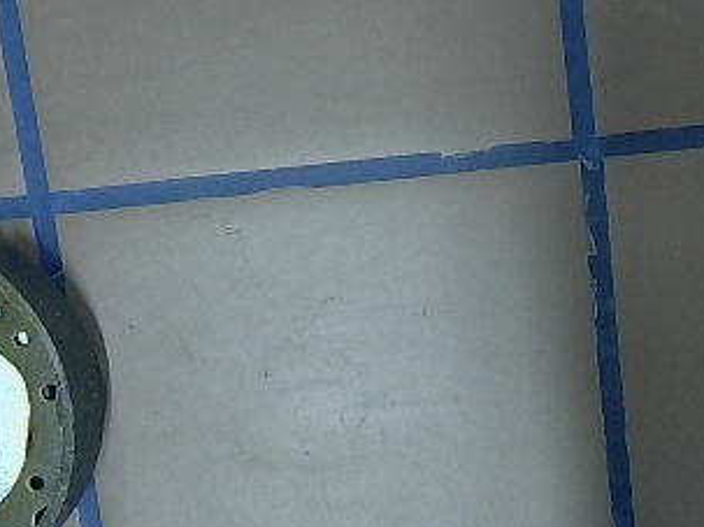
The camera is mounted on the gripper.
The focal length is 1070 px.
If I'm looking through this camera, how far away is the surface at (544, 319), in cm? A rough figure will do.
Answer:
47 cm
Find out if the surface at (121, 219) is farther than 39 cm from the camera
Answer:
yep
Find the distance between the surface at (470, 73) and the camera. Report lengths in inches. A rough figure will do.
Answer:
18 in
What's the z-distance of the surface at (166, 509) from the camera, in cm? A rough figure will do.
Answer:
51 cm
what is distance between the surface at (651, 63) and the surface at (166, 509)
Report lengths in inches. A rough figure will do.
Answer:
12 in
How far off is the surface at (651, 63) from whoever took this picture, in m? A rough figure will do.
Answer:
0.44 m
